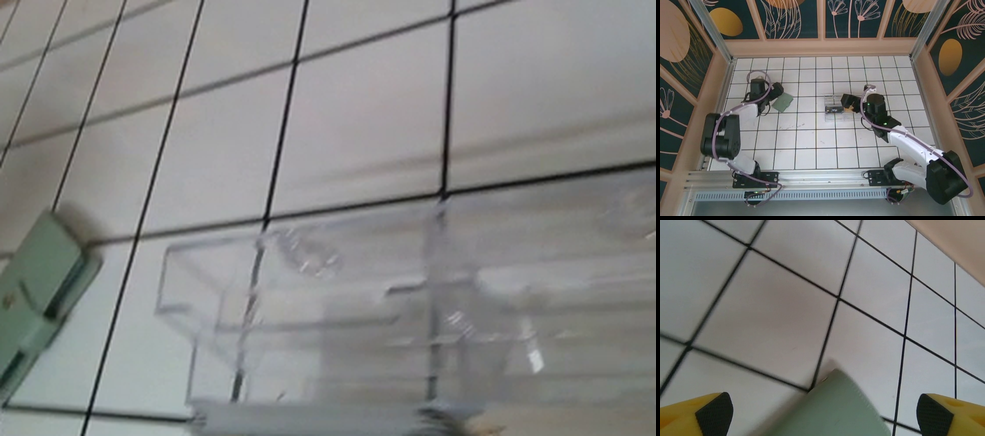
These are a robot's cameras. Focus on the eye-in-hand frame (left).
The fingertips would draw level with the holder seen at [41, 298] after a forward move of 0.25 metres.
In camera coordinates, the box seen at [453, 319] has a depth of 0.27 metres.
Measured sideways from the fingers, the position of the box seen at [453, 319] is 0.05 metres to the right.
